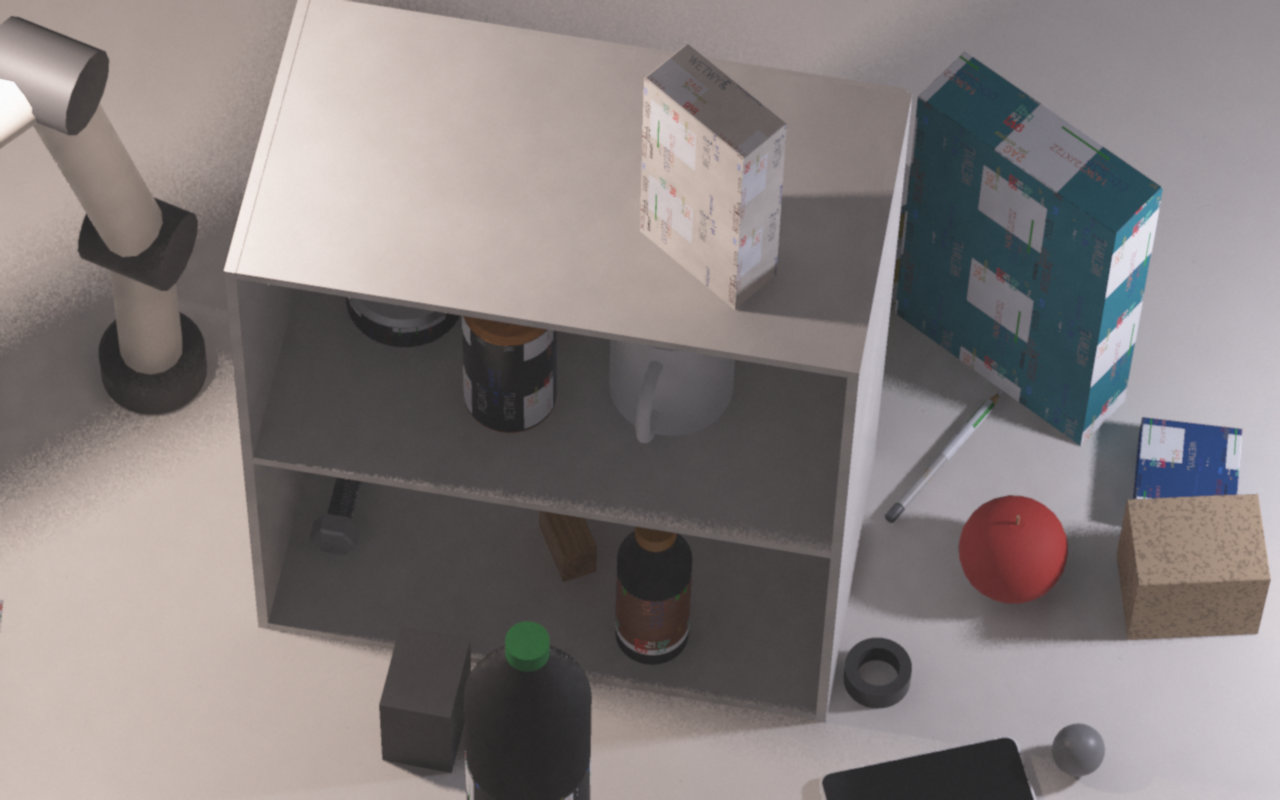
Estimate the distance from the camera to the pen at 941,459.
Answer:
~388 cm
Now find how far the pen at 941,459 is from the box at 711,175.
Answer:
~65 cm
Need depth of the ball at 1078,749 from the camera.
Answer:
~371 cm
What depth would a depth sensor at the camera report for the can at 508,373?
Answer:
~354 cm
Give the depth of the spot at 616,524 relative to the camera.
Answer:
~384 cm
